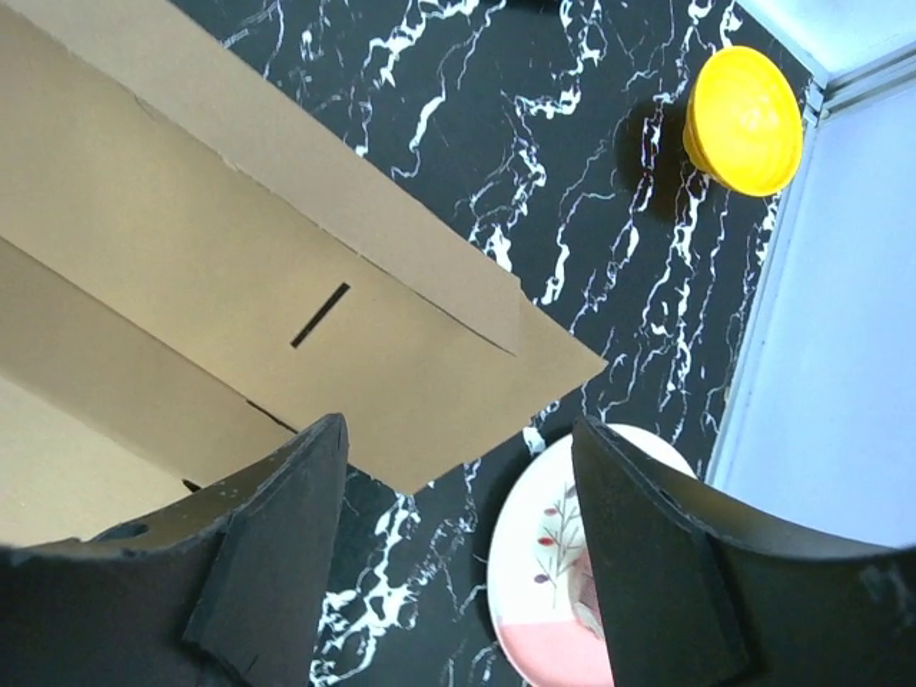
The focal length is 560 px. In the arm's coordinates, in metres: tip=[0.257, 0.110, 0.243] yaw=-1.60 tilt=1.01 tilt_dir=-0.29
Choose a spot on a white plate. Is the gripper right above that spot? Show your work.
White plate: pixel (538, 537)
Spot straight below the gripper: (323, 408)
Error right in the picture ≈ 0.156 m
Error up in the picture ≈ -0.096 m
Picture right, in the arm's axes = (cos(yaw), sin(yaw)) = (cos(-1.60), sin(-1.60)) = (-0.029, -1.000)
Picture up, in the arm's axes = (-sin(yaw), cos(yaw)) = (1.000, -0.029)
Move = error right × picture right + error up × picture up = 0.156 × (-0.029, -1.000) + (-0.096) × (1.000, -0.029) = (-0.101, -0.153) m
New position = tip + move = (0.257, 0.110) + (-0.101, -0.153) = (0.156, -0.043) m
Length of the move = √((-0.101)² + (-0.153)²) = 0.183 m
Lined up (within 0.02 m)? 0.183 ≥ 0.02, so no
